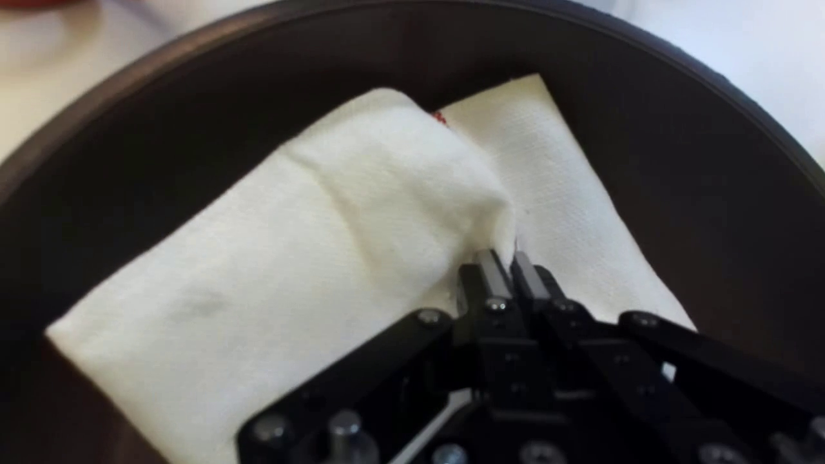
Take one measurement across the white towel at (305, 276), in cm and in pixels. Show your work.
Actual span ≈ 18.8 cm
Endpoints: (60, 350), (602, 187)
Span in the image = √((602 - 60)² + (350 - 187)²) = 566 px
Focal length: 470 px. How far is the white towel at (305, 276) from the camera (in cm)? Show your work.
Depth = focal length · actual span / span in the image = 470 · 18.8 / 566 = 15.6 cm
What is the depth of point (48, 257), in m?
0.132
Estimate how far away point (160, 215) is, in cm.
15.3
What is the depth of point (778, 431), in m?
0.098
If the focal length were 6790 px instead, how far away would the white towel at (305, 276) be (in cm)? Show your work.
Depth = focal length · actual span / span in the image = 6790 · 18.8 / 566 = 225.5 cm
